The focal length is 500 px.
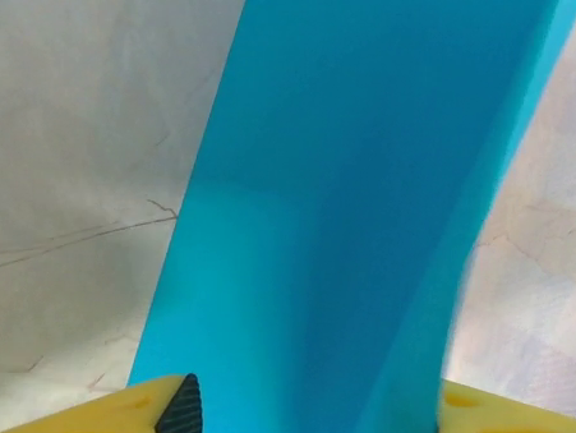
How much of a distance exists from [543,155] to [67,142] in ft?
0.67

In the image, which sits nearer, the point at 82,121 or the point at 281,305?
the point at 82,121

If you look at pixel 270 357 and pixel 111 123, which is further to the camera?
pixel 270 357

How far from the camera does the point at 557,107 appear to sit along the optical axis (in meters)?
0.21

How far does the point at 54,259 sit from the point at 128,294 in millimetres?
18

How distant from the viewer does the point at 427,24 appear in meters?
0.12

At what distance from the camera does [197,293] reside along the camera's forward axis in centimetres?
11.3

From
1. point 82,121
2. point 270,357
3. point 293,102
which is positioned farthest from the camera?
point 270,357

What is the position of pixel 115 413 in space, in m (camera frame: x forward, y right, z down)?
(0.075, -0.026, 0.029)

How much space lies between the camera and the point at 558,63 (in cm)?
19.8

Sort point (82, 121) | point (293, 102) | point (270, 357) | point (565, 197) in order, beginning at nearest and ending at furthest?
point (82, 121), point (293, 102), point (270, 357), point (565, 197)

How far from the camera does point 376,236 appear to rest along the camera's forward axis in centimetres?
13.8

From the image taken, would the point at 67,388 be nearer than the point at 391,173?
Yes

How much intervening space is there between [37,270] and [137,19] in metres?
0.05

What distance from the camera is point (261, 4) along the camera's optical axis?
0.10 metres

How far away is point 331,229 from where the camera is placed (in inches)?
5.05

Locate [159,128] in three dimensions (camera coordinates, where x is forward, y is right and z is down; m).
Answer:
(0.093, -0.024, -0.016)

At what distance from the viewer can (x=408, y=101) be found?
5.01 inches

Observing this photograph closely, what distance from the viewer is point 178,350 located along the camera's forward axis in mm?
115

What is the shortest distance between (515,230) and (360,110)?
0.473ft

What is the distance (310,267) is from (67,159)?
66 millimetres

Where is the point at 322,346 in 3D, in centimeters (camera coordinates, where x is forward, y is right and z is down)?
(14.2, 1.0, 3.7)
